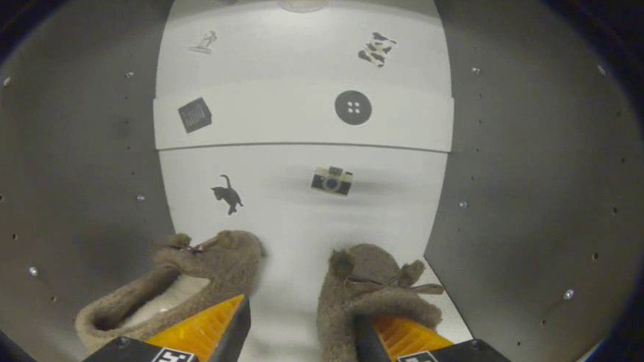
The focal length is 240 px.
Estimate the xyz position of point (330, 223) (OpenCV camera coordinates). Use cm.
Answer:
(1.1, 5.7, 27.5)

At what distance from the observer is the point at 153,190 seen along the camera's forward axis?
226 millimetres

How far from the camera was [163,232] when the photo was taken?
0.240 metres

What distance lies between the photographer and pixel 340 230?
277mm

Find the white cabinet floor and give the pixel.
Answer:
(283, 352)

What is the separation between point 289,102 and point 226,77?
7.9cm

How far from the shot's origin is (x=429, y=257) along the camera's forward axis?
0.277m

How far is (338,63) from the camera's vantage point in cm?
22.5

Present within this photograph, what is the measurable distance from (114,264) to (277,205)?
198mm

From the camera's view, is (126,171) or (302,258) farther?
(302,258)

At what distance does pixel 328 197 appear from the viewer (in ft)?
0.873

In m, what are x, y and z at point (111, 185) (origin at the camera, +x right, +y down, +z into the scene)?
(-0.196, -0.004, 0.155)

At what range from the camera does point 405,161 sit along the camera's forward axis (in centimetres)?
25.6

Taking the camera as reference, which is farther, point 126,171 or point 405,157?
point 405,157

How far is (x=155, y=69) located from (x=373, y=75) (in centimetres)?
25.9

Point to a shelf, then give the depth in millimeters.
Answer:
[301, 121], 242 millimeters

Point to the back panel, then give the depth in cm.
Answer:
[301, 190], 26.3 cm

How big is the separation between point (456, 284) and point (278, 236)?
22.4cm

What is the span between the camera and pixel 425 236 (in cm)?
28.6
